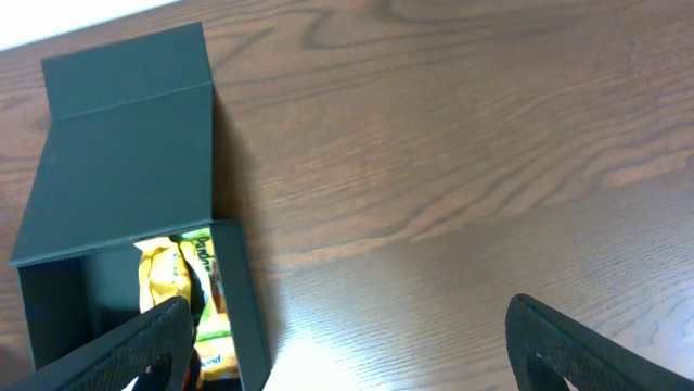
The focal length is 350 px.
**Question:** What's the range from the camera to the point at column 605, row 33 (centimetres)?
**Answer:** 40.7 cm.

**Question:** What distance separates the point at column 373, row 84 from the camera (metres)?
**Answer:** 0.413 m.

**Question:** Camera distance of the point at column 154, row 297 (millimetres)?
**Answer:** 366 mm.

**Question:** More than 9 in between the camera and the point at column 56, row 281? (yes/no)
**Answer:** Yes.

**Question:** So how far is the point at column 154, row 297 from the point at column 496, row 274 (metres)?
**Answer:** 0.373 m.

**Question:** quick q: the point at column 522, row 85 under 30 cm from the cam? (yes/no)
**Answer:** No.

